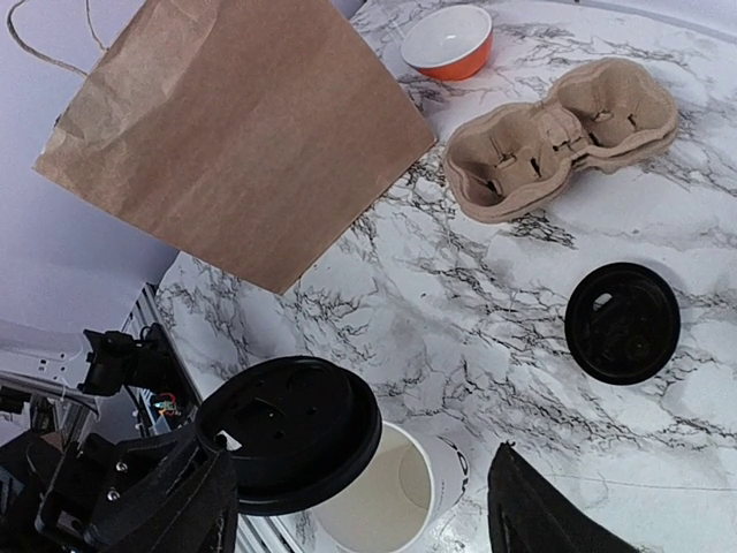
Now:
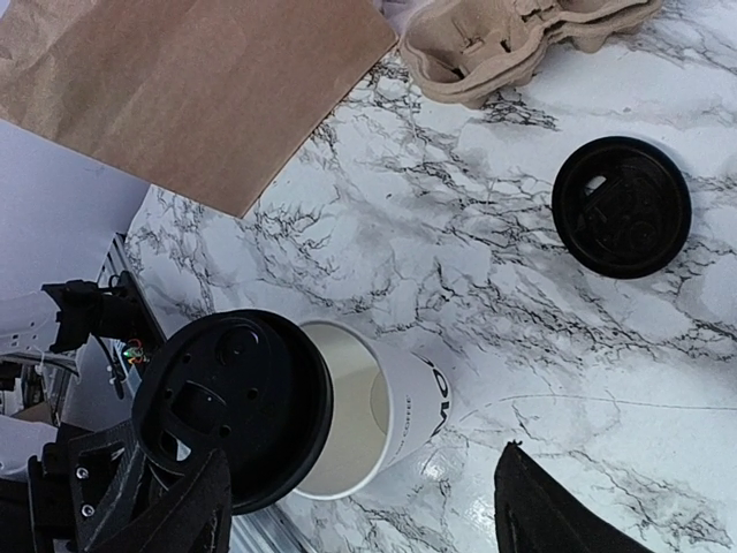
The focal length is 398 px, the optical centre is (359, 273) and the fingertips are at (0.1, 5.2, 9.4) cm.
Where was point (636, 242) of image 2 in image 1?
[632, 353]
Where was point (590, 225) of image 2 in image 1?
[595, 337]
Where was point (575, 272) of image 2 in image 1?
[579, 375]
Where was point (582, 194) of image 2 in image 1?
[590, 308]
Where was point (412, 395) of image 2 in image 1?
[443, 474]
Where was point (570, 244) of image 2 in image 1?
[576, 353]
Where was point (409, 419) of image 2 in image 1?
[442, 495]
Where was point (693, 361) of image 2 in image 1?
[672, 450]
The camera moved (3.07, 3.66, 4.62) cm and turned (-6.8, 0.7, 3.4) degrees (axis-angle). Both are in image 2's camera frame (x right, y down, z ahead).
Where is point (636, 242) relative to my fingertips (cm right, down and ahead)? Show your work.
Same point in image 1: (632, 353)
Lens distortion: too large to triangulate
Depth: about 20.2 cm
Right of the camera: about 17.0 cm
Down from the camera: about -1.9 cm
Offset = (right, down, depth) - fingertips = (17.0, -1.9, 20.2) - (0.1, 5.2, 9.4) = (16.9, -7.1, 10.8) cm
Would closing now pinch that exact spot? no
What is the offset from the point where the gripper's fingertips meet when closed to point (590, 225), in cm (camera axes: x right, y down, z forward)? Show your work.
Same point in image 1: (595, 337)
Lens distortion: too large to triangulate
Depth: about 22.1 cm
Right of the camera: about 14.6 cm
Down from the camera: about -3.0 cm
Offset = (right, down, depth) - fingertips = (14.6, -3.0, 22.1) - (0.1, 5.2, 9.4) = (14.5, -8.2, 12.7) cm
Would closing now pinch that exact spot? no
